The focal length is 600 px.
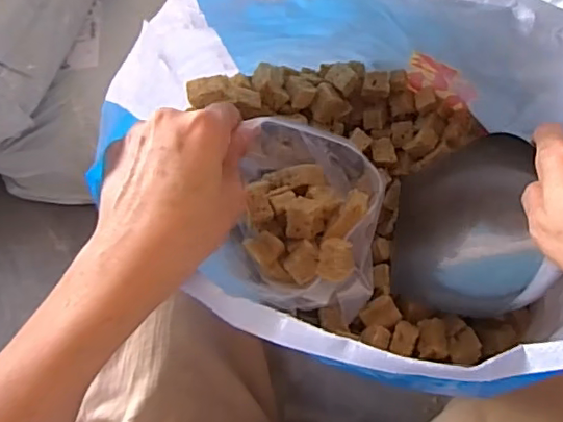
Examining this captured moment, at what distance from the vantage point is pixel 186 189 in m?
0.313

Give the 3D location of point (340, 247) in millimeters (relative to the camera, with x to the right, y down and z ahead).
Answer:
(39, 23, 378)

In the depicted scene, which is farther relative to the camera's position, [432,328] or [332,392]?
[332,392]

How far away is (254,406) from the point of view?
0.523 metres

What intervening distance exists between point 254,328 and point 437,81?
0.294 m

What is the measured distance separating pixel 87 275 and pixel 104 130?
83 millimetres

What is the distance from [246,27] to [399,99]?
0.586 ft

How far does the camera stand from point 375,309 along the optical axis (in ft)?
1.432

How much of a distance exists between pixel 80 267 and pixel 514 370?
23.3 centimetres

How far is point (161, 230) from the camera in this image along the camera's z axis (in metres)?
0.311

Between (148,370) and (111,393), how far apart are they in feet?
0.122

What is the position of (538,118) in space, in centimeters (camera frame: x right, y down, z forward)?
(18.0, -6.4, 40.8)

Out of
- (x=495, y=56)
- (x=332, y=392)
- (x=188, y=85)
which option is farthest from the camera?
(x=332, y=392)

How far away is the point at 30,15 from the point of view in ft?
2.371

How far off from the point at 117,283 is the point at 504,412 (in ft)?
1.081

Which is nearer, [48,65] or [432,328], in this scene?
[432,328]

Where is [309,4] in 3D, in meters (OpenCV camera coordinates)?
(0.019, -0.128, 0.372)

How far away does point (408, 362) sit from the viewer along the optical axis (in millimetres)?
303

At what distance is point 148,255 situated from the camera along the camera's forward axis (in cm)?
31.1

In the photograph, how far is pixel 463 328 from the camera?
0.437 meters

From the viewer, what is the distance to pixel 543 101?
39.5 cm

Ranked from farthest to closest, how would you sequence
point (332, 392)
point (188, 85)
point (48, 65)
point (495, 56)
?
1. point (332, 392)
2. point (48, 65)
3. point (188, 85)
4. point (495, 56)
